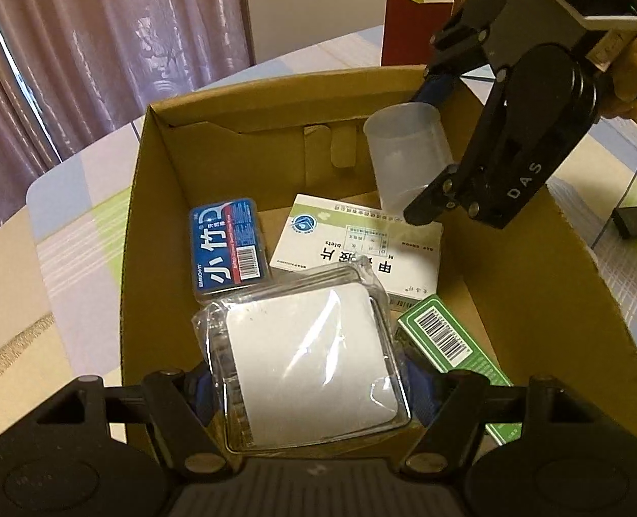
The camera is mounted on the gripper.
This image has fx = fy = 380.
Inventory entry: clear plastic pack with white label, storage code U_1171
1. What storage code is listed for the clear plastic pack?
U_1171
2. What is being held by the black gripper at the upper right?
It is a translucent, cup-like plastic container.
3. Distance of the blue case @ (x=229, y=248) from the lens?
Approximately 26.5 centimetres.
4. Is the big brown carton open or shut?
Open
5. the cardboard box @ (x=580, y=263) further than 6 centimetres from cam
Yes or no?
Yes.
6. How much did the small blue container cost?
The photo can't tell
